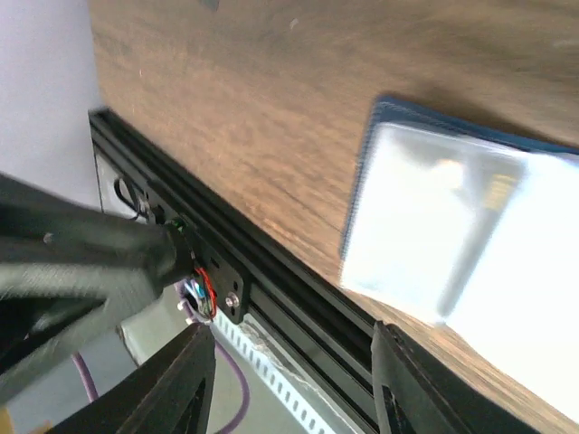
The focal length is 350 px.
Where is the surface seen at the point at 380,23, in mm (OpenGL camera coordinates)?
(45, 94, -170)

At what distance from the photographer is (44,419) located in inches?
111.63

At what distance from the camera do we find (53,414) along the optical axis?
287.6cm

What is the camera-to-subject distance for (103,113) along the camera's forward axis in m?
0.53

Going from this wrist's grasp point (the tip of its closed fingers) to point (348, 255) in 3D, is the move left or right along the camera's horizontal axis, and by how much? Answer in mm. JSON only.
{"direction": "right", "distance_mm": 30}

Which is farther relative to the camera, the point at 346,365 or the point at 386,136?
the point at 346,365

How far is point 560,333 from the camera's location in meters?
0.14

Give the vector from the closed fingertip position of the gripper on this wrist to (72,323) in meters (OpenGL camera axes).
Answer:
(-0.069, 0.001, -0.014)

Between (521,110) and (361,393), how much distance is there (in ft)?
0.70

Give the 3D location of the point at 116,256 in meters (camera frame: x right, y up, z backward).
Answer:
(-0.051, -0.012, -0.105)

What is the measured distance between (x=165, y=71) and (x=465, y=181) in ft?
0.96

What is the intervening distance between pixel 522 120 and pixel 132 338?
0.80 metres

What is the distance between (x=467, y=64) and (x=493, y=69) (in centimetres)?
1.1

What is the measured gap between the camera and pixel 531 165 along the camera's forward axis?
13.4cm

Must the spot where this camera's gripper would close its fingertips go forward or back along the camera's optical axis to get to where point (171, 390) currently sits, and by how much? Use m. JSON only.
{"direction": "back", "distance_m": 0.029}

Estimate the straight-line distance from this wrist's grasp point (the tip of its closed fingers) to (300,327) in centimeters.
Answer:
20.5

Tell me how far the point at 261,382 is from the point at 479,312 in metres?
0.26

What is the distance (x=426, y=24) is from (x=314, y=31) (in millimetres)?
67

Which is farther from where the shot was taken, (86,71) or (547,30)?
(86,71)

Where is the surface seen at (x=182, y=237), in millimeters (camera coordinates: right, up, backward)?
(-108, -21, -360)

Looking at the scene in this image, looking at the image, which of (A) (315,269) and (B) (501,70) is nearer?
(B) (501,70)

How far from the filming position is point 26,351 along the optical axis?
0.11m

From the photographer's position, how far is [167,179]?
1.326 feet

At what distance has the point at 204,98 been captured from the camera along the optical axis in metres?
0.30

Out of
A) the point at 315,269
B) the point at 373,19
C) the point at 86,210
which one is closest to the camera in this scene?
the point at 86,210

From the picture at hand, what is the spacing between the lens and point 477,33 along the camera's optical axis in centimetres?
14.2

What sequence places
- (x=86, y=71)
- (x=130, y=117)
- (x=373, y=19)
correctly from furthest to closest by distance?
(x=86, y=71) > (x=130, y=117) > (x=373, y=19)
